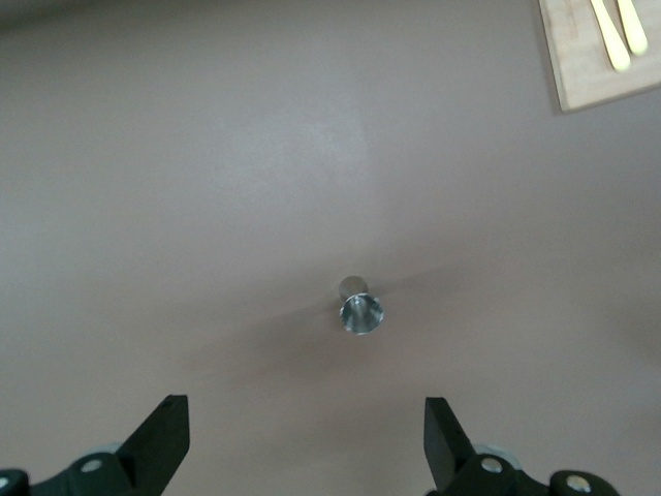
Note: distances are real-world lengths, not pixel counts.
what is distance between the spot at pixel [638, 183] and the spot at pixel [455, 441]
0.611m
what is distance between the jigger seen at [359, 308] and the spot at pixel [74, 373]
0.426m
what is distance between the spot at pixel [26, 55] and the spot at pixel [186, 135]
0.219m
